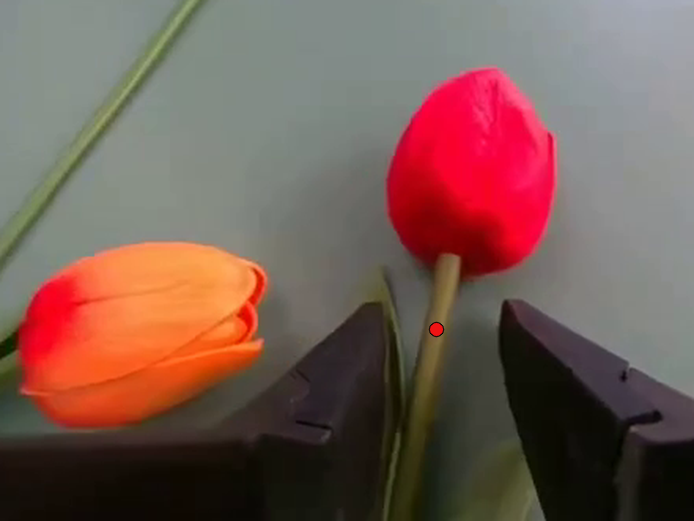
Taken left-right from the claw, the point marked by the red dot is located 0.5 cm to the left.
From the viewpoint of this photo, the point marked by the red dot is 9.4 cm away.
